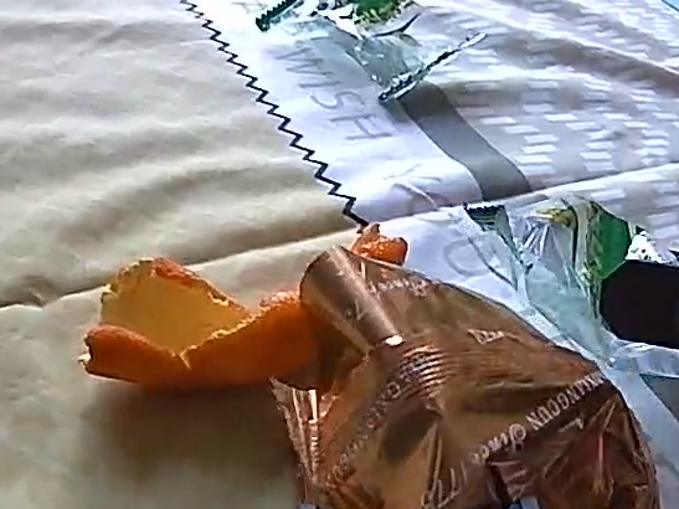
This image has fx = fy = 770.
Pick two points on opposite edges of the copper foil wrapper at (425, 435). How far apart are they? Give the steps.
True size: about 5.8 cm
Opposite edges: (301, 471), (610, 384)
Apparent size = sqrt((610 - 301)^2 + (471 - 384)^2) = 321 px
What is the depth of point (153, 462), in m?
0.154
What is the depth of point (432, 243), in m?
0.229
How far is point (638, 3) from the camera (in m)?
0.476
